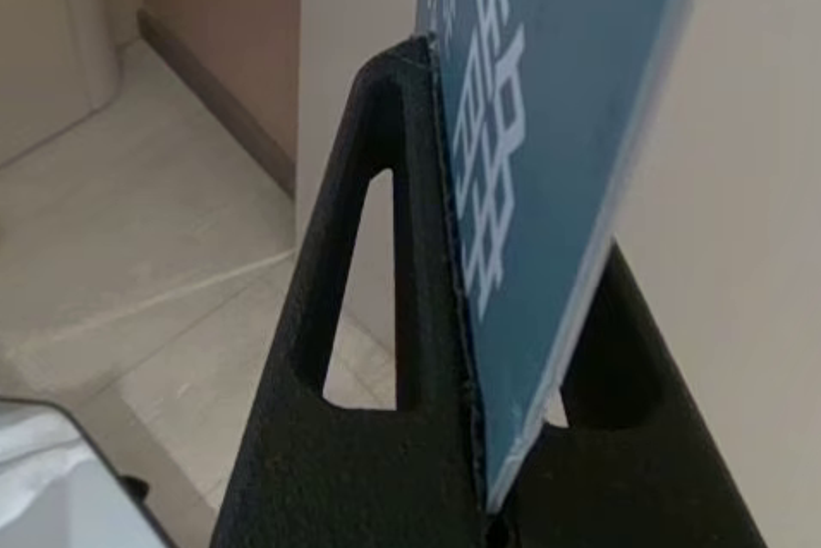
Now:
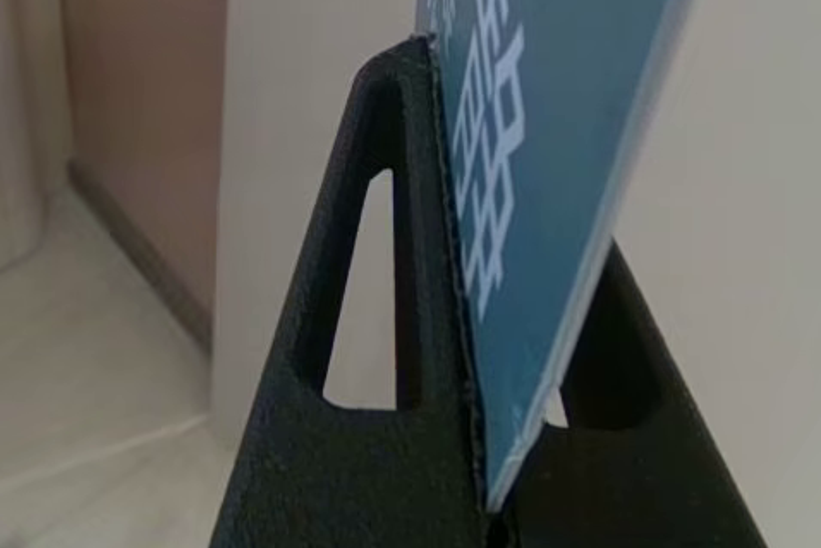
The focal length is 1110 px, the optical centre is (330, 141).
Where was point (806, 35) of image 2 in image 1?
out of view
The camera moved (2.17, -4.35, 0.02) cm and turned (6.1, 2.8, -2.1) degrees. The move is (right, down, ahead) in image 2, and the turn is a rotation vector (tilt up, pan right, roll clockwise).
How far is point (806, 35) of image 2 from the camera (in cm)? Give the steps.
Same point in image 1: out of view, so can't triangulate
Estimated depth ≈ 37.8 cm
